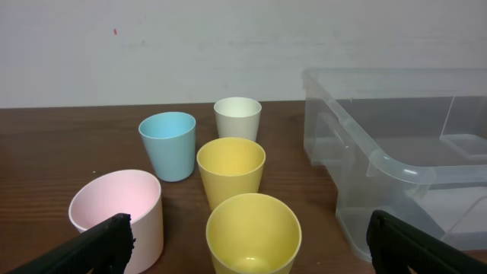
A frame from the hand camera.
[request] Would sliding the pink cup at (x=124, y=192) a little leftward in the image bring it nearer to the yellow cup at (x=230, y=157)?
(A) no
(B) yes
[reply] A
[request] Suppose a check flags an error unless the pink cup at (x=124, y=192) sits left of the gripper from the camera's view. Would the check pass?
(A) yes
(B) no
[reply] A
